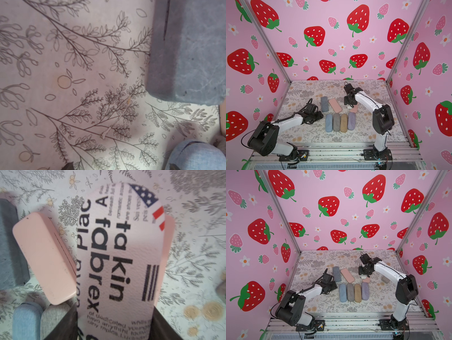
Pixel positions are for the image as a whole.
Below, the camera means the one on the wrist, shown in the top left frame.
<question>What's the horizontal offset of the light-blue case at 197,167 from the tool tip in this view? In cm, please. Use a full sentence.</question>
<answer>The side offset from the fingertips to the light-blue case at 197,167 works out to 6.6 centimetres right.</answer>
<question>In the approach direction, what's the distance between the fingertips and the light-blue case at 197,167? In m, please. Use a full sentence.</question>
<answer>The approach-axis offset between the TCP and the light-blue case at 197,167 is 0.010 metres.</answer>
